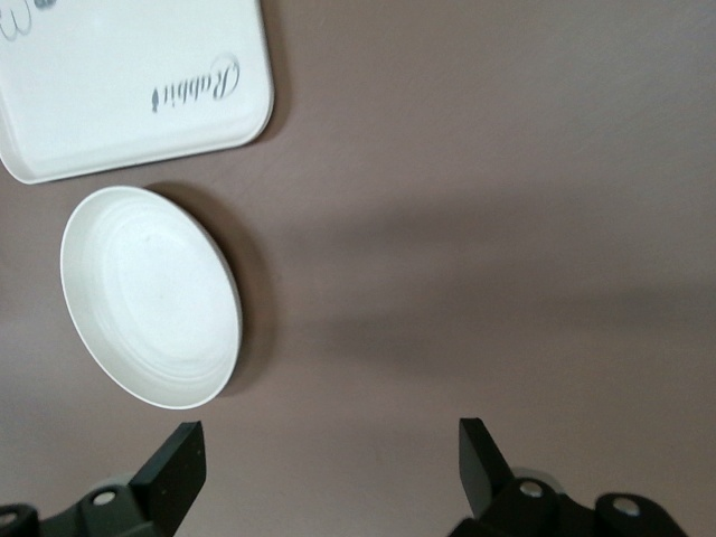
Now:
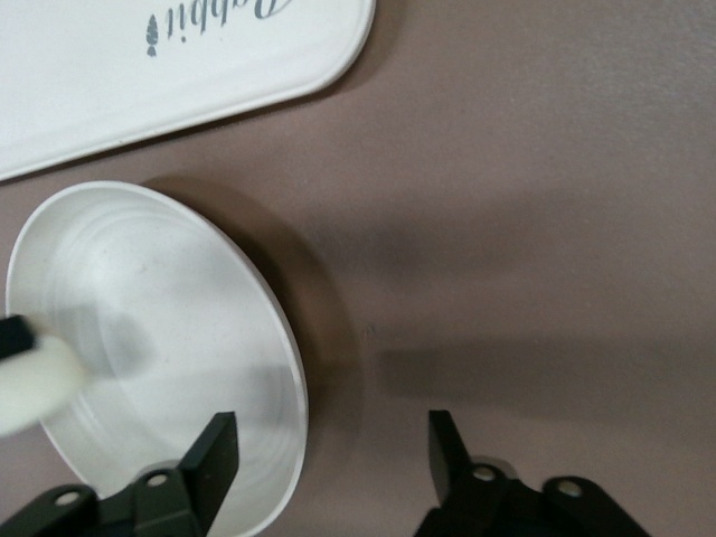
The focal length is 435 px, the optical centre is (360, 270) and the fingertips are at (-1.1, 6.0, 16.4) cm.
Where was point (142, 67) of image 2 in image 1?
[148, 118]
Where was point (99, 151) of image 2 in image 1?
[121, 166]
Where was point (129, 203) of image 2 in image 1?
[138, 198]
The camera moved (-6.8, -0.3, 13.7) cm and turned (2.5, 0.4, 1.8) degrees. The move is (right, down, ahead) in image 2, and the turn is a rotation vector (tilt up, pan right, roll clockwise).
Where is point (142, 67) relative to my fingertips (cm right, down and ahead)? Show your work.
In image 1: (148, 118)
Lens distortion: small
Corrected for the turn = (148, 118) rotated by (-2.5, -0.4, -1.8) degrees = (143, 145)
Shift in y = 145 - 67 = 78 px
Pixels from centre = 145 - 270 = -125 px
Depth = (focal length · move down - pixels from centre · move ahead) / shift = (435 · (-0.3) - (-125) · 13.7) / 78 = (-130.5 - (-1712.5)) / 78 = 1582 / 78 = 20.3 cm
Right of the camera ≈ -10.3 cm
Down from the camera ≈ -9.6 cm
Offset = (right, down, depth) - fingertips = (-10.3, -9.6, 20.3) - (-1.1, 6.0, 16.4) = (-9.2, -15.6, 3.9) cm
Between the fingers? no
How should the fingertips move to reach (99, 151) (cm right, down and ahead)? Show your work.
In image 1: (121, 166)
Lens distortion: small
Corrected for the turn = (121, 166) rotated by (-2.5, -0.4, -1.8) degrees = (116, 193)
Shift in y = 193 - 151 = 42 px
Pixels from centre = 193 - 270 = -77 px
Depth = (focal length · move down - pixels from centre · move ahead) / shift = (435 · (-0.3) - (-77) · 13.7) / 42 = (-130.5 - (-1054.9)) / 42 = 924.4 / 42 = 22.0 cm
Right of the camera ≈ -13.5 cm
Down from the camera ≈ -6.1 cm
Offset = (right, down, depth) - fingertips = (-13.5, -6.1, 22.0) - (-1.1, 6.0, 16.4) = (-12.4, -12.1, 5.6) cm
Between the fingers? no
